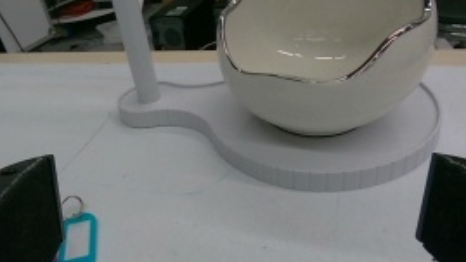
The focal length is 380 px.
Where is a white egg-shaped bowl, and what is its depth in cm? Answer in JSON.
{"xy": [326, 42], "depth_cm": 28.4}
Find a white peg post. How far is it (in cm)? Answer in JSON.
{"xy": [127, 19], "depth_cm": 29.3}
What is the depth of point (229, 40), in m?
0.256
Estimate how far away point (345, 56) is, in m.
0.279
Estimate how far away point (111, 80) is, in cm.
41.3
